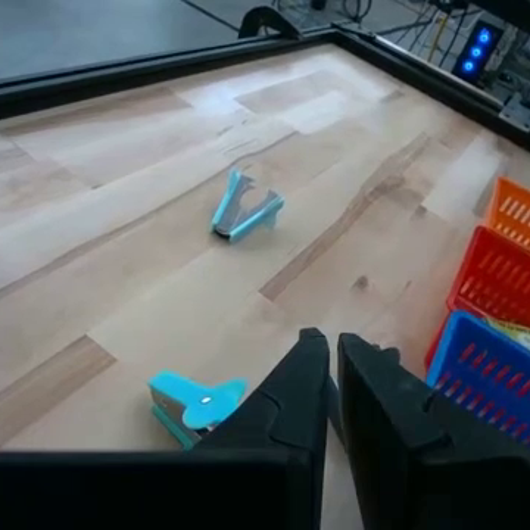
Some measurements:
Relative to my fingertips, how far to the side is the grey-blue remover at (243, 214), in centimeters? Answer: left by 4.6 cm
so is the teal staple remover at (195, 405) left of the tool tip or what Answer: yes
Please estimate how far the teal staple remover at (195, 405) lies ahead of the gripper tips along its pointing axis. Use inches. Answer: 3.2 in
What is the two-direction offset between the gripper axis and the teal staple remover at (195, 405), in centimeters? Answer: left by 5.2 cm, then down by 7.3 cm
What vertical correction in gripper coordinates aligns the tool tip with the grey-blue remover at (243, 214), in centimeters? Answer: down by 2.7 cm
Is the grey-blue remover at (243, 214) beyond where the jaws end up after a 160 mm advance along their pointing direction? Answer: yes
